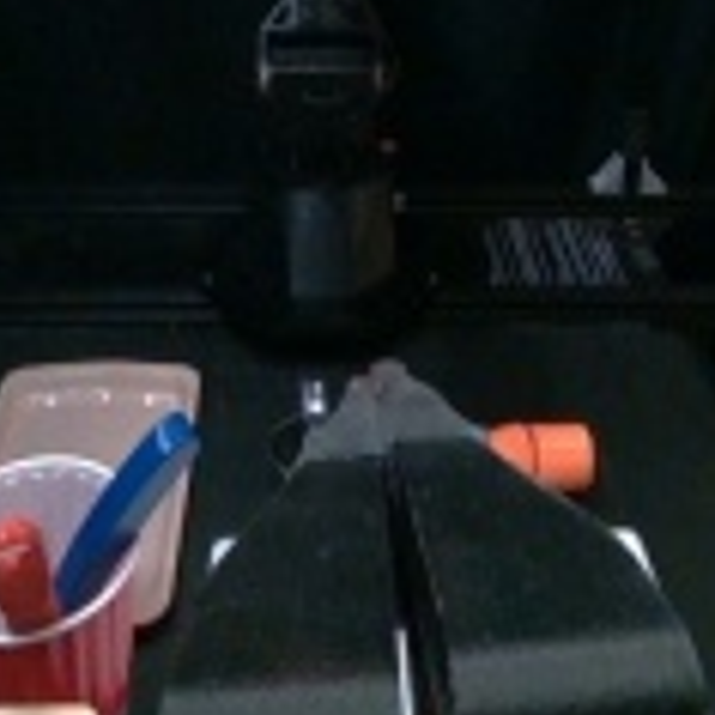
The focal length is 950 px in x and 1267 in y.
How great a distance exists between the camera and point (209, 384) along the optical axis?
0.733 meters

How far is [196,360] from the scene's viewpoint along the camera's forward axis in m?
0.754

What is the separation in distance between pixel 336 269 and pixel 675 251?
0.366 metres

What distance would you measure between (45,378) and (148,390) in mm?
81

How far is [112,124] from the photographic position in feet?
3.116

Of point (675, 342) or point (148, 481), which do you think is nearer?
point (148, 481)

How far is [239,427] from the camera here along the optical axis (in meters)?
0.696

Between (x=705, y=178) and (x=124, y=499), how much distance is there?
70.5cm

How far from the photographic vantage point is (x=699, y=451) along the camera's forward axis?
0.663m

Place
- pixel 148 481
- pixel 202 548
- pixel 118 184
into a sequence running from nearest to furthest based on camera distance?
pixel 148 481
pixel 202 548
pixel 118 184

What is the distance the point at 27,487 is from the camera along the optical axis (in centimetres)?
47.7

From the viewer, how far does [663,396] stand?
2.300ft

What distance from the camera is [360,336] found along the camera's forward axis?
0.756 metres

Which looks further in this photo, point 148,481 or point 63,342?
point 63,342

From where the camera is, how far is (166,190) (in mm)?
960

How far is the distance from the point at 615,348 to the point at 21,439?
17.68 inches

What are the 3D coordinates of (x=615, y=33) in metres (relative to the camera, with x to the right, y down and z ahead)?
(0.248, -0.235, 0.901)

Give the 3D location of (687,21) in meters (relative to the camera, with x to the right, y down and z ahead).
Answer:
(0.308, -0.236, 0.870)

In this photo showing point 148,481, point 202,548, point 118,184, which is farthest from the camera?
point 118,184

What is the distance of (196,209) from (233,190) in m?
0.043

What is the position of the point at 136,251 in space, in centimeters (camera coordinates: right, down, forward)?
(-20.8, -7.6, 89.2)

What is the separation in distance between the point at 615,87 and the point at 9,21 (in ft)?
1.947
